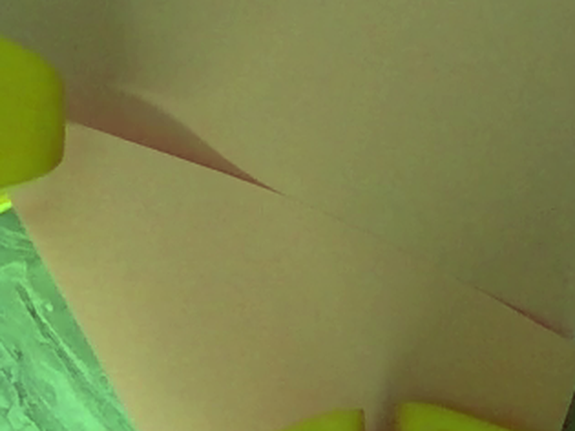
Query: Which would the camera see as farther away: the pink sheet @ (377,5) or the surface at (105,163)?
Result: The surface at (105,163)
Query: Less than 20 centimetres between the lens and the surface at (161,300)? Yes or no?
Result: Yes
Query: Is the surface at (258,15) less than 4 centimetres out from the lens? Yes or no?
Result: No
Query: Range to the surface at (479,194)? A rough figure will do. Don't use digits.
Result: Eight centimetres
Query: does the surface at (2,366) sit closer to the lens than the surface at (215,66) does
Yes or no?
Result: No
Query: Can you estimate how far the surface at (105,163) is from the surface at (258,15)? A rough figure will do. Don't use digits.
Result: Four centimetres
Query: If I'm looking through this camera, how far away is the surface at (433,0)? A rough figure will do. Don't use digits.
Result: Eight centimetres
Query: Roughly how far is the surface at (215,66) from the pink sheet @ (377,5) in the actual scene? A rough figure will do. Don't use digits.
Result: Three centimetres
